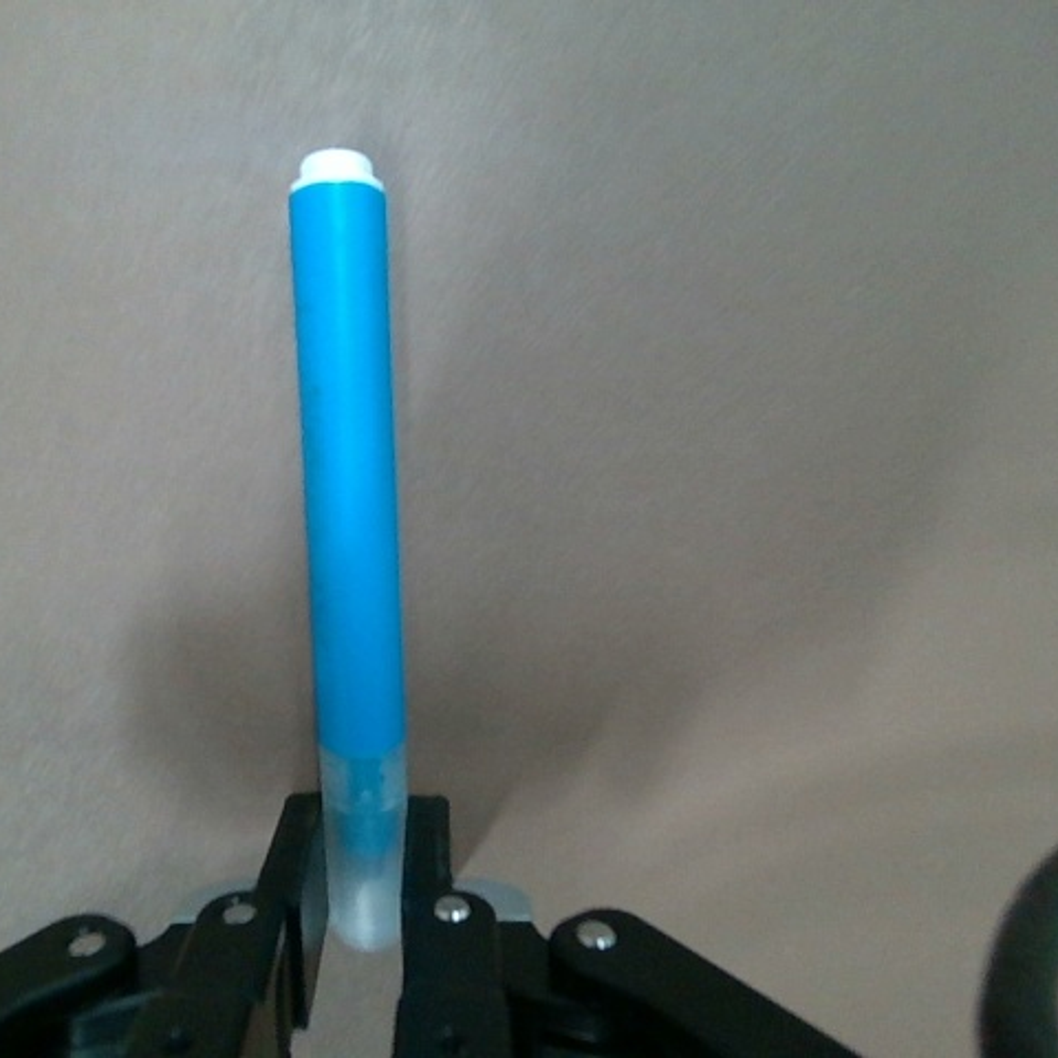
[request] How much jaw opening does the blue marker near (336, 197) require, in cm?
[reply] 1.4 centimeters
